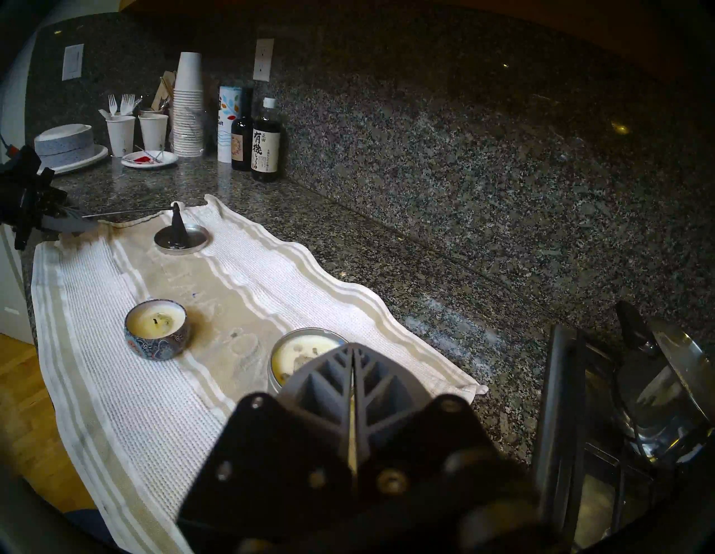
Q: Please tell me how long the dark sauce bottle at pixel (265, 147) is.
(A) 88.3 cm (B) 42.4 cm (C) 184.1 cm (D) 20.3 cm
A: (D) 20.3 cm
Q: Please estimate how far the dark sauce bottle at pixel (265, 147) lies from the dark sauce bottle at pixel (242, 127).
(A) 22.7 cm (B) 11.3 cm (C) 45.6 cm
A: (B) 11.3 cm
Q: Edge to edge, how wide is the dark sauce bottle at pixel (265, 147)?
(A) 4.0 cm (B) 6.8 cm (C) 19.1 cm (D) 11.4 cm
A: (B) 6.8 cm
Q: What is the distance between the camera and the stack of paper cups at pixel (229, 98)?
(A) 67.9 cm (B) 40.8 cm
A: (A) 67.9 cm
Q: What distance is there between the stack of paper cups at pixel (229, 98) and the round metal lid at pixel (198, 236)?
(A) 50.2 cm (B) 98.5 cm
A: (A) 50.2 cm
